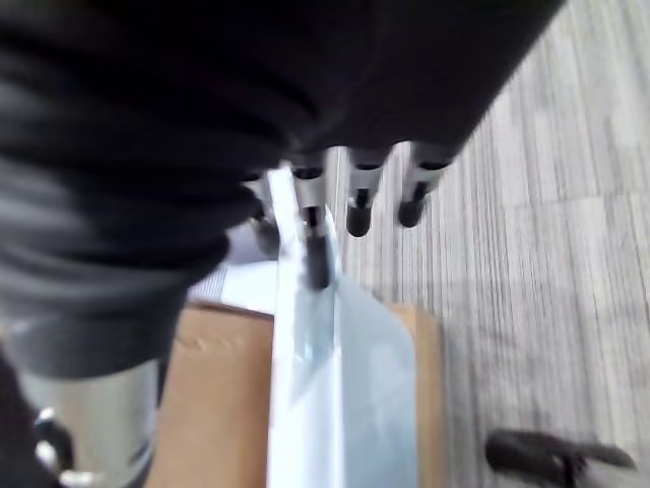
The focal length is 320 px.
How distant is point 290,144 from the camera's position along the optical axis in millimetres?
75

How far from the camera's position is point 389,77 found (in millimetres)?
72

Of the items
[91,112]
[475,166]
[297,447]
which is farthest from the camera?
[475,166]

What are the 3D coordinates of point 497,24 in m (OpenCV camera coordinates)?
(0.036, -0.045, 0.062)

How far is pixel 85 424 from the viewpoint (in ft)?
0.29

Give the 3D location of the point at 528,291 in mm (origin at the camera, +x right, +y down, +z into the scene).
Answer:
(364, 52, 534)

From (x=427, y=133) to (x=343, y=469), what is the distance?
0.425 feet

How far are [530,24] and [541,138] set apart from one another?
0.63 meters

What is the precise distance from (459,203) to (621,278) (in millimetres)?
260

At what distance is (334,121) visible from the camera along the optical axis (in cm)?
8.3

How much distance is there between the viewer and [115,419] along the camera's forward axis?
9.2 cm

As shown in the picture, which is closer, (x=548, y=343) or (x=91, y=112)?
(x=91, y=112)

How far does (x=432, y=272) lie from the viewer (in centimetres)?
61.3

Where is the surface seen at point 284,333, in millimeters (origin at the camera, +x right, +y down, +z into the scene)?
(-10, 30, 128)

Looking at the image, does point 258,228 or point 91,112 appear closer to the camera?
point 91,112

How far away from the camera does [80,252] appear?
2.40 inches

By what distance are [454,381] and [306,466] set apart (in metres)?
0.54

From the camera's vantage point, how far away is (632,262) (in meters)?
0.47

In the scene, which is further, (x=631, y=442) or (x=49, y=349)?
(x=631, y=442)

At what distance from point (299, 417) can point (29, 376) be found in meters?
0.09

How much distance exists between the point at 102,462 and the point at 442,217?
626mm

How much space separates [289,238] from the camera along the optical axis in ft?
0.44

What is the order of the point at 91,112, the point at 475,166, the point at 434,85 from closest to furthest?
the point at 91,112, the point at 434,85, the point at 475,166
